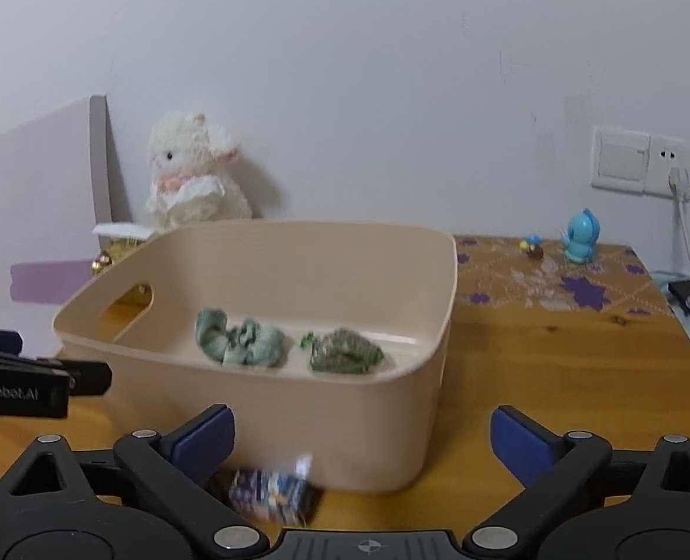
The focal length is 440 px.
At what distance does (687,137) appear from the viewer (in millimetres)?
481

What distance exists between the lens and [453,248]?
1.078ft

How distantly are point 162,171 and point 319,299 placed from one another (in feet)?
1.108

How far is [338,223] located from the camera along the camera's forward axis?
400 millimetres

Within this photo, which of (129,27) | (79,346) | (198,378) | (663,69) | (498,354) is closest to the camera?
(198,378)

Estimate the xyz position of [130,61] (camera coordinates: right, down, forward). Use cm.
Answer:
(-37.8, -38.6, 63.2)

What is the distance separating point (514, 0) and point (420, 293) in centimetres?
42.9

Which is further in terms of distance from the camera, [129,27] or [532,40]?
[129,27]

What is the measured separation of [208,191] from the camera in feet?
1.915

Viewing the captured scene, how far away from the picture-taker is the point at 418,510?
26.1cm

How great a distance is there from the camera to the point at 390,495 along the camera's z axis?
275 millimetres

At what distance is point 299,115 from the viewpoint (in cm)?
62.6

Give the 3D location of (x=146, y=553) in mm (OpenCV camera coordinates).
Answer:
(-29, 38, 48)

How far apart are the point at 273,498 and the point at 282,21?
0.604m

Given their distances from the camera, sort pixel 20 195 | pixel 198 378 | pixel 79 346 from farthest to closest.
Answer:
pixel 20 195 > pixel 79 346 > pixel 198 378

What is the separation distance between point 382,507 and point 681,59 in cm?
68.1

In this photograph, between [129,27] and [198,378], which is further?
[129,27]

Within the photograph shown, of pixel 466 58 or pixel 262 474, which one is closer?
pixel 262 474

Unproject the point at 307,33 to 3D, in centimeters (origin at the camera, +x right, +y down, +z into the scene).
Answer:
(-5.9, -35.8, 56.1)

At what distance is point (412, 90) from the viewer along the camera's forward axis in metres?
0.570

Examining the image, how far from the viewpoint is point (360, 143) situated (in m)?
0.626

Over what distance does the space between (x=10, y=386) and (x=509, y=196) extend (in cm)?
62.6

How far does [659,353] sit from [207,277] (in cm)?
48.8
